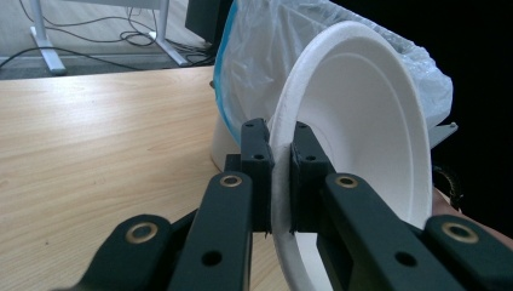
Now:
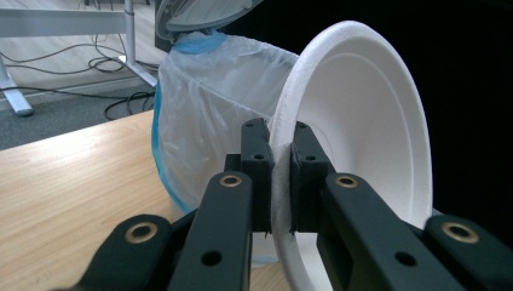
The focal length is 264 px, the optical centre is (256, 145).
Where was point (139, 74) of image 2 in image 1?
[167, 51]
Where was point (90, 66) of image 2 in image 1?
[121, 37]
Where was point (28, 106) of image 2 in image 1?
[62, 66]
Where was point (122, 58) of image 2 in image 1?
[153, 35]
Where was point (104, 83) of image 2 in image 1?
[133, 55]
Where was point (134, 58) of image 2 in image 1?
[164, 36]
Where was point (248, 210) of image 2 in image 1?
on the gripper
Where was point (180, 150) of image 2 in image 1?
[247, 70]
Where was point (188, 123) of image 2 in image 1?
[261, 41]
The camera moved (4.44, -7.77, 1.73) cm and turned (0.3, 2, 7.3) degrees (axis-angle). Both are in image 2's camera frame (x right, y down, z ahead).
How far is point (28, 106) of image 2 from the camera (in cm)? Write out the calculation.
Same point in image 1: (62, 66)
Lens distortion: small
Without the rotation = (62, 66) rotated by (-0.3, -2, -7.3) degrees = (39, 92)
Parallax in y = 92 - 106 = -14 px
Pixels from centre = 92 - 145 = -53 px
Depth = (focal length * move down - pixels from centre * move ahead) / parallax = (264 * (-7.77) - (-53) * 1.73) / (-14) = (-2051.28 - (-91.69)) / (-14) = -1959.59 / (-14) = 140.0 cm
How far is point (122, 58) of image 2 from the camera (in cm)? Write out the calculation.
Same point in image 1: (153, 35)
Lens distortion: small
Without the rotation = (153, 35) rotated by (-0.3, -2, -7.3) degrees = (129, 50)
Parallax in y = 50 - 58 = -8 px, too small to triangulate
Depth by eye ~ 208.4 cm
